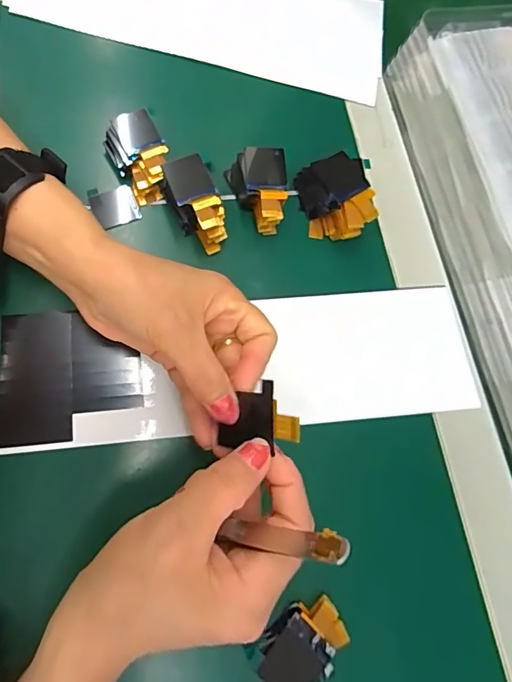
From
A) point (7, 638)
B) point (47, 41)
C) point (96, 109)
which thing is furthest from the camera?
point (96, 109)

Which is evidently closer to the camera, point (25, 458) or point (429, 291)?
point (25, 458)

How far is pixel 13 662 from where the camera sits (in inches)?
10.20

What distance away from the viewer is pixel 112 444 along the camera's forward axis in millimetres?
285

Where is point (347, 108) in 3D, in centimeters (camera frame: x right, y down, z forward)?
(7.3, -19.7, 36.3)

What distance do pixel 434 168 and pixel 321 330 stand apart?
15.7 cm

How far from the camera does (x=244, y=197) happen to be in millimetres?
330

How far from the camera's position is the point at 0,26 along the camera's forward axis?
0.297 m

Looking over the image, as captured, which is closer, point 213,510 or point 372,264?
point 213,510

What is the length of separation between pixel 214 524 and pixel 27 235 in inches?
7.01

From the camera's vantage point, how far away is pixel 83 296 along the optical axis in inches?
9.32

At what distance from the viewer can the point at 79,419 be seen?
28.3 centimetres

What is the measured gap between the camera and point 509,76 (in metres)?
0.333

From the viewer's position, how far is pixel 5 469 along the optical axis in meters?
0.266

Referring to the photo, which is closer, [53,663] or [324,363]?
[53,663]

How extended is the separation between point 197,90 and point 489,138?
219 millimetres

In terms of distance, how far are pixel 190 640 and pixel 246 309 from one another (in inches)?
5.77

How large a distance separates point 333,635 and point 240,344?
6.63 inches

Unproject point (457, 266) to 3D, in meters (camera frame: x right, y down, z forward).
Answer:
(0.141, -0.062, 0.359)

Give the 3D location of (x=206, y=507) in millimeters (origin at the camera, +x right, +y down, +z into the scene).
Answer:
(-25, 67, 210)

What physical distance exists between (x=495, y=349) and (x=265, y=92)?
0.255 metres

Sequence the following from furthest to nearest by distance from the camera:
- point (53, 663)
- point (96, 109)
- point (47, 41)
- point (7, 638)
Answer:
1. point (96, 109)
2. point (47, 41)
3. point (7, 638)
4. point (53, 663)

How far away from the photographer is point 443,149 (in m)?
0.348
